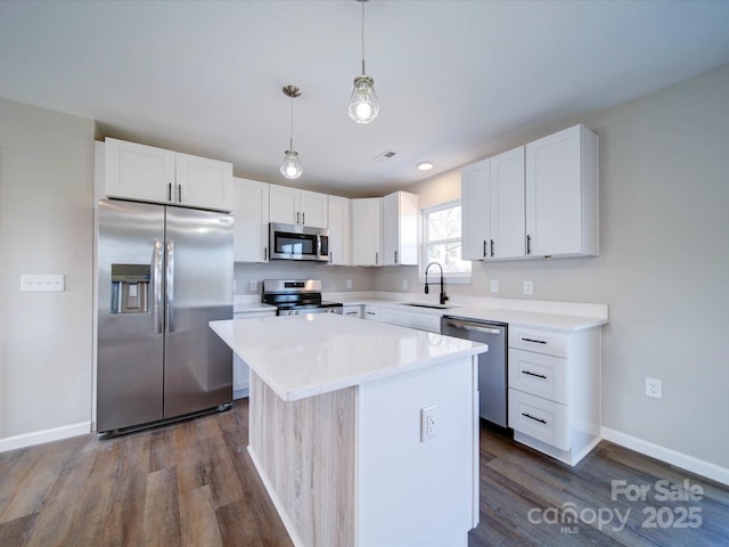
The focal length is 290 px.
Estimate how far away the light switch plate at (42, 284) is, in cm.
223.8
